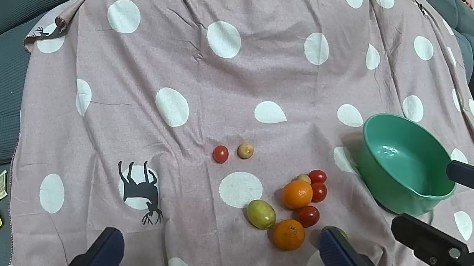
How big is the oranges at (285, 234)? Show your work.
Physical size ~ 4.5 cm
Endpoints: (269, 236), (305, 233)
Size in pixels = sqrt((305 - 269)**2 + (236 - 233)**2) = 36 px
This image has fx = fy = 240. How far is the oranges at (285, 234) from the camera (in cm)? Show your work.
Distance from the camera = focal length * physical size / size in pixels = 240 * 4.5 / 36 = 30.0 cm
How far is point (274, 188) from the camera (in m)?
0.365
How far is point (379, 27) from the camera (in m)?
0.444
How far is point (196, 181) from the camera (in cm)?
38.3
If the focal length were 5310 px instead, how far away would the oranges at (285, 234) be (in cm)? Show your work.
Distance from the camera = focal length * physical size / size in pixels = 5310 * 4.5 / 36 = 663.8 cm
